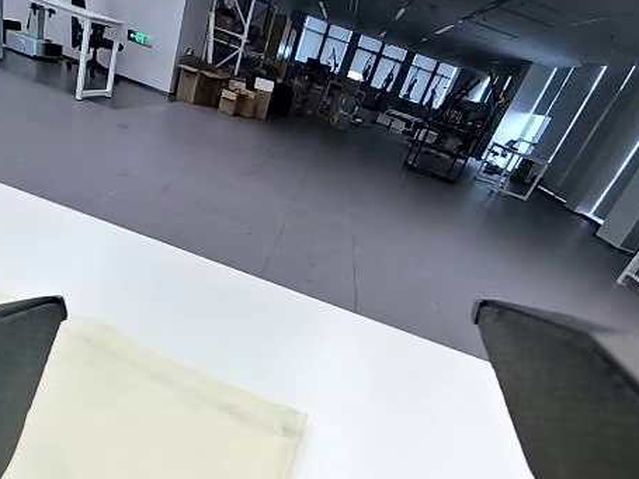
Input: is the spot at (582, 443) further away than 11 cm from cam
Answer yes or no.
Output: No
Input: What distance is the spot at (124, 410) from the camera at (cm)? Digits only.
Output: 23.1
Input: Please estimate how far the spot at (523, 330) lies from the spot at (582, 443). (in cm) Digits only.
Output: 2.3
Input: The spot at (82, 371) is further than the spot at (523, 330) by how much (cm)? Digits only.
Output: 16.0
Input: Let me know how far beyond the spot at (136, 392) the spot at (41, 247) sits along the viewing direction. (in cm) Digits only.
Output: 9.7
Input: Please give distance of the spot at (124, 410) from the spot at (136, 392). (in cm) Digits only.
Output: 1.6
